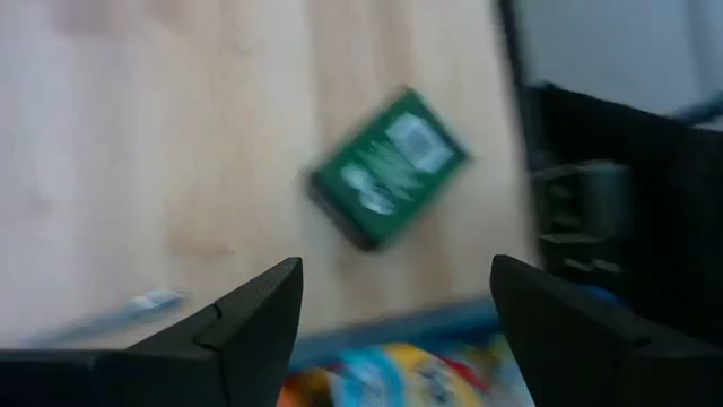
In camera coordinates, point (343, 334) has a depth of 21 cm.
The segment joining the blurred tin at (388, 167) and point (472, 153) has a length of 8 cm.
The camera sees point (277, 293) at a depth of 8 cm.
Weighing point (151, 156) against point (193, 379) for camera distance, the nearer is point (193, 379).
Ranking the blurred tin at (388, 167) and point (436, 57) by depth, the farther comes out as point (436, 57).
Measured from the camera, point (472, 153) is 25 cm away.
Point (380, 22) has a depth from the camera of 24 cm.
